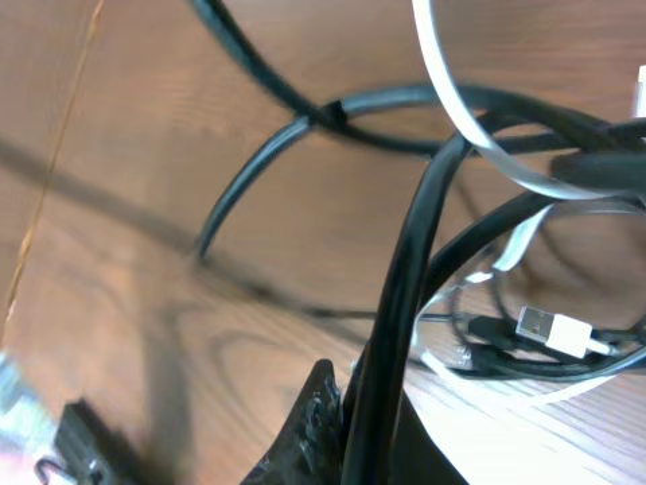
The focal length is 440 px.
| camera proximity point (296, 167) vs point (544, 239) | Point (544, 239) |
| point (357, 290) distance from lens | 34.7 centimetres |
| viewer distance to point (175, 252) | 51.6 centimetres |
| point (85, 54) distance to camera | 81.6 centimetres |
